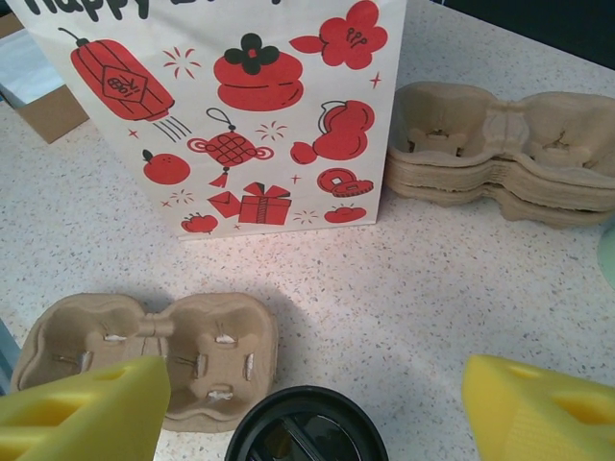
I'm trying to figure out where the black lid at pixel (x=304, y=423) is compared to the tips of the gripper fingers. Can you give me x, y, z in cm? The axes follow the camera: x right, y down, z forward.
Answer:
(-0.4, 6.5, 10.5)
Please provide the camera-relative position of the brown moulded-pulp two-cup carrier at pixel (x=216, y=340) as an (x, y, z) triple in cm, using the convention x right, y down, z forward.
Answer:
(-8.5, 9.7, 34.4)
